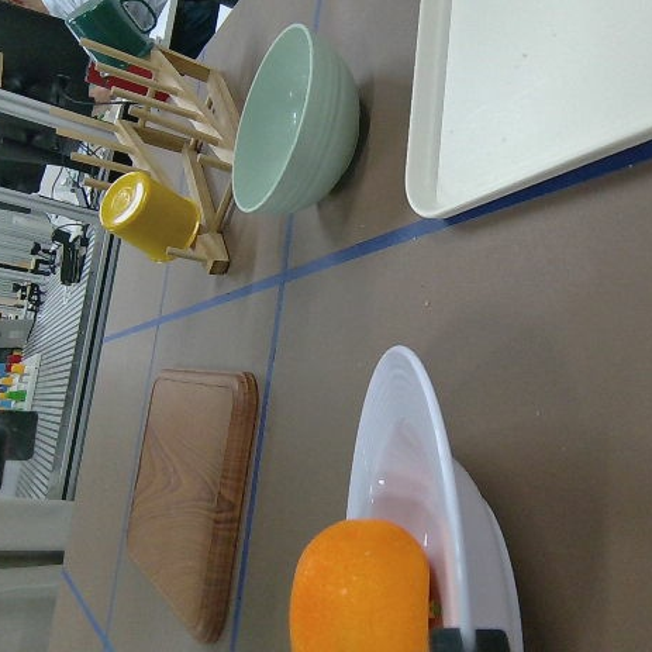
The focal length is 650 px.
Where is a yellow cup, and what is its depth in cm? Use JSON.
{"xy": [142, 211], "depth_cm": 61.8}
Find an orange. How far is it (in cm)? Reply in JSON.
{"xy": [361, 578], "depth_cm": 25.2}
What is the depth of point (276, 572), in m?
0.45
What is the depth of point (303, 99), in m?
0.50
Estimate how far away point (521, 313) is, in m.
0.29
